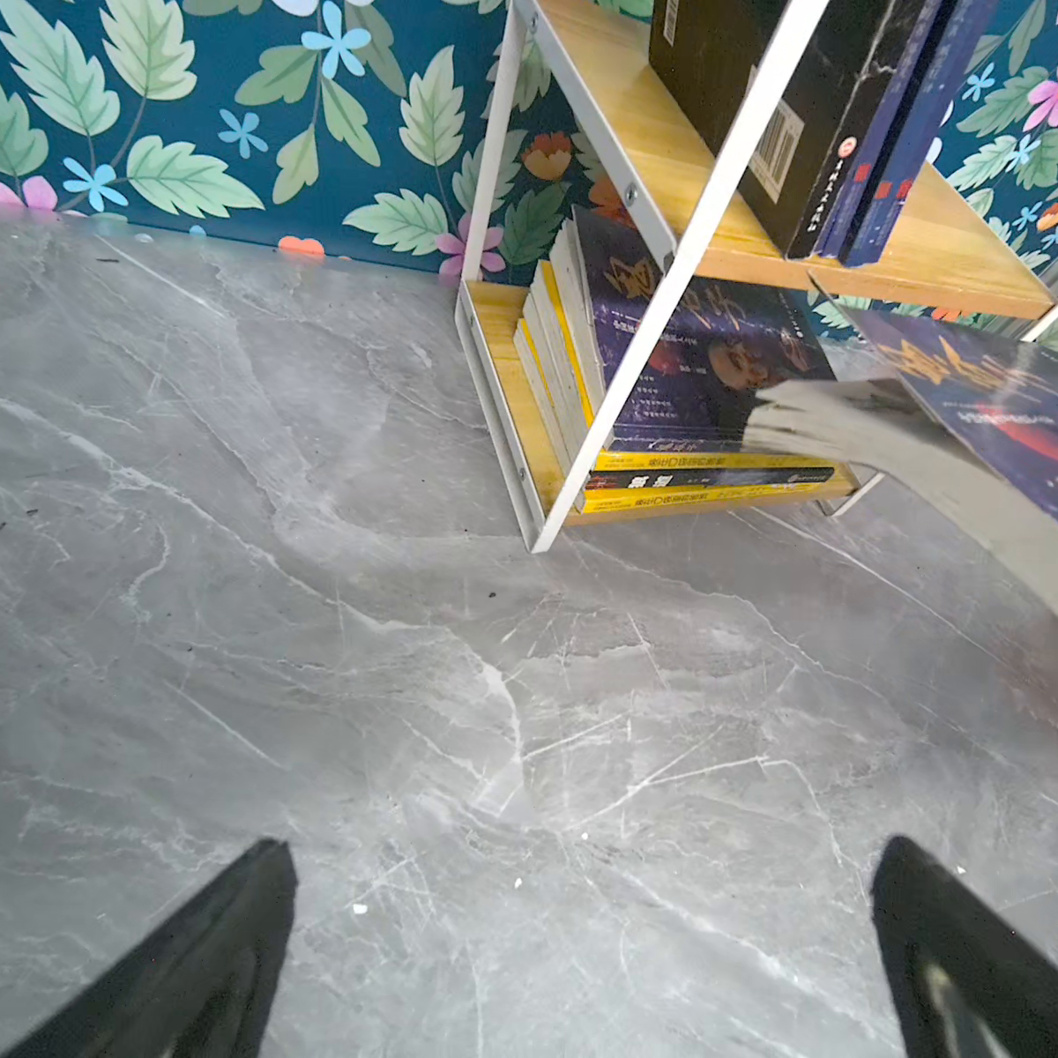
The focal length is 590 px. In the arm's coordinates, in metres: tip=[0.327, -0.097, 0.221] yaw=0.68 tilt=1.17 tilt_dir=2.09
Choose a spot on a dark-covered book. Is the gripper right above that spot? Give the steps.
Dark-covered book: pixel (736, 343)
Going straight down, the gripper lands at: (403, 984)
Error right in the picture ≈ 0.149 m
Error up in the picture ≈ 0.332 m
Picture right, in the arm's axes = (cos(yaw), sin(yaw)) = (cos(0.68), sin(0.68)) = (0.778, 0.629)
Picture up, in the arm's axes = (-sin(yaw), cos(yaw)) = (-0.629, 0.778)
Move = error right × picture right + error up × picture up = 0.149 × (0.778, 0.629) + 0.332 × (-0.629, 0.778) = (-0.093, 0.352) m
New position = tip + move = (0.327, -0.097) + (-0.093, 0.352) = (0.234, 0.255) m
Length of the move = √((-0.093)² + 0.352²) = 0.364 m
Lined up (within 0.02 m)? 0.364 ≥ 0.02, so no
